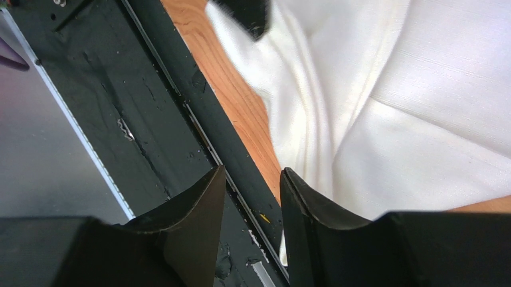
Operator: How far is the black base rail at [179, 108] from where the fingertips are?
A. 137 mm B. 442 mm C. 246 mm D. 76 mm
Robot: A. 137 mm
